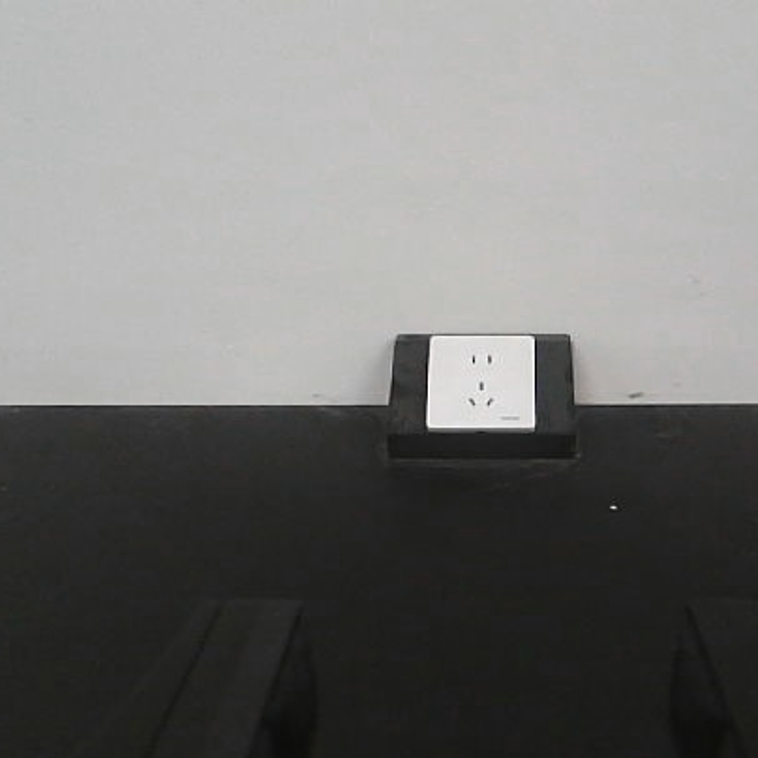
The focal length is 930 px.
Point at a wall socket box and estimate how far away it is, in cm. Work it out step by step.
Location: (471, 394)
Edges: (391, 396), (573, 396)
Apparent span = 573 - 391 = 182 px
Actual span ≈ 14.4 cm
Depth = focal length × actual span / apparent span = 930 × 14.4 / 182 = 73.6 cm
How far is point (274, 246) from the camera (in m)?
0.74
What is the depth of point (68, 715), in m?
0.51
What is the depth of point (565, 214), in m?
0.72
